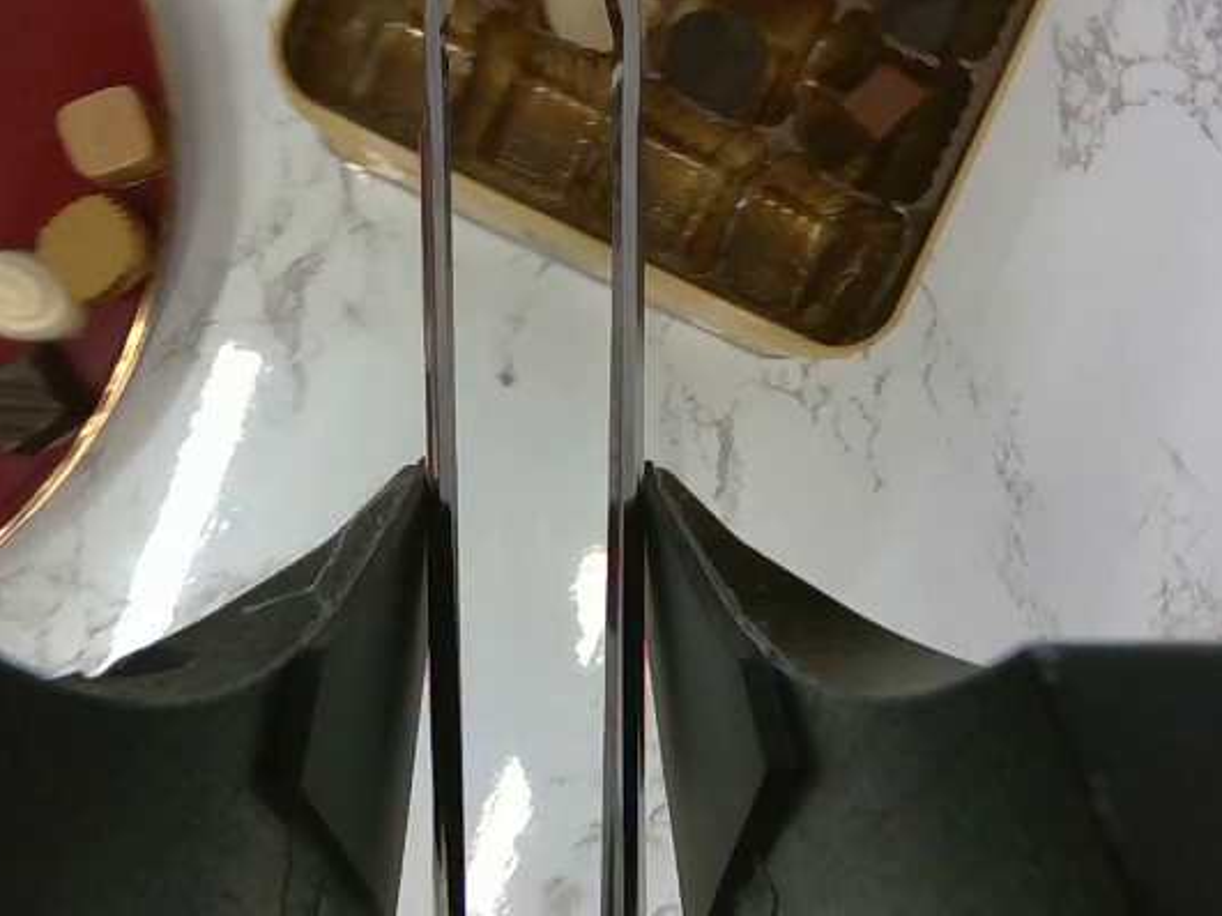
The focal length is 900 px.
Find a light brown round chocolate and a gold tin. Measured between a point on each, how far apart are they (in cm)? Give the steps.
Light brown round chocolate: at (93, 242), depth ~ 26.2 cm
Gold tin: at (792, 226), depth ~ 28.7 cm
Offset across the image ~ 21.2 cm
Depth offset = 28.7 - 26.2 = 2.5 cm
Distance = sqrt(offset across the image**2 + depth offset**2) = sqrt(21.2**2 + 2.5**2) = 21.3 cm
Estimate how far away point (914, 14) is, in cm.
26.7
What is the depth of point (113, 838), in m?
0.05
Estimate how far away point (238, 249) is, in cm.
28.6
